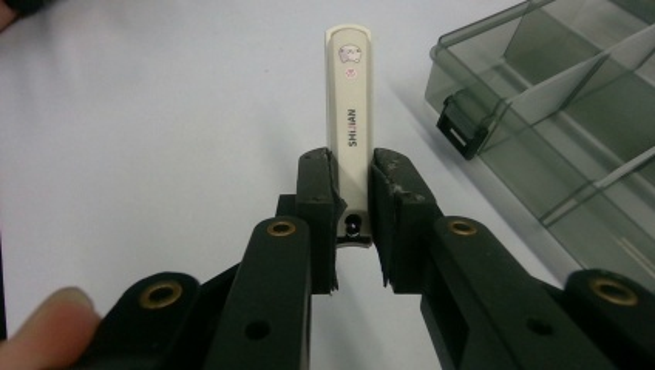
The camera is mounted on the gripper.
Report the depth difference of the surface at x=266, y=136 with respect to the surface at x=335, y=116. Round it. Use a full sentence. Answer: With the surface at x=335, y=116 set to zero depth, the surface at x=266, y=136 sits at 0.10m.
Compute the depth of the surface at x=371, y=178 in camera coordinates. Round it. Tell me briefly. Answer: Measured from the camera, the surface at x=371, y=178 is 0.10m away.
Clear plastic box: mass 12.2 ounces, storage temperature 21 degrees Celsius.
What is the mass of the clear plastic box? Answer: The clear plastic box has a mass of 12.2 ounces.
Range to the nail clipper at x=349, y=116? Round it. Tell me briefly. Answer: The depth at the nail clipper at x=349, y=116 is 0.10m.
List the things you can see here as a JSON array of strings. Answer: ["black gripper", "nail clipper", "clear plastic compartment box", "fingertip", "pale surface"]
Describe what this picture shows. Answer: A black two-jawed gripper holds a cream-coloured nail clipper above a pale surface, with a clear compartment box to the right and a fingertip at the lower left.
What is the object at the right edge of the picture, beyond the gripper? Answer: It is a clear plastic box divided into compartments.
